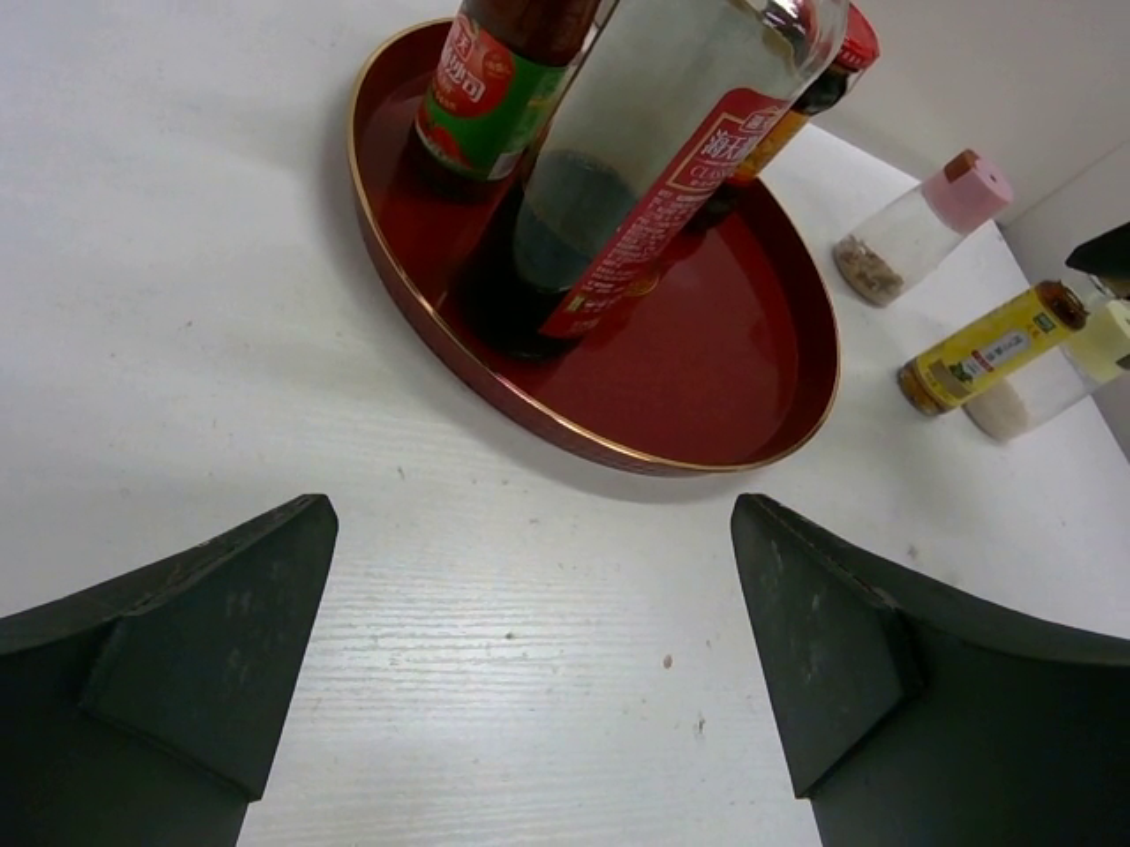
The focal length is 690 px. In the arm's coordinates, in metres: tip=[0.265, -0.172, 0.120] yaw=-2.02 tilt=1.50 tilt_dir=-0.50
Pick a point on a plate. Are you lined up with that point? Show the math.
Plate: at (712, 378)
Where the gripper would land if lowered straight down: (376, 646)
Offset right in the image: about 0.159 m
Offset up in the image: about 0.165 m
Image right, in the arm's axes = (cos(yaw), sin(yaw)) = (cos(-2.02), sin(-2.02)) = (-0.434, -0.901)
Image up, in the arm's axes = (-sin(yaw), cos(yaw)) = (0.901, -0.434)
Move = offset right * image right + offset up * image up = 0.159 * (-0.434, -0.901) + 0.165 * (0.901, -0.434) = (0.080, -0.215) m
Target = tip + move = (0.265, -0.172) + (0.080, -0.215) = (0.345, -0.387) m
Distance to move = sqrt(0.080^2 + (-0.215)^2) = 0.229 m
Lined up (within 0.02 m)? 0.229 >= 0.02, so no
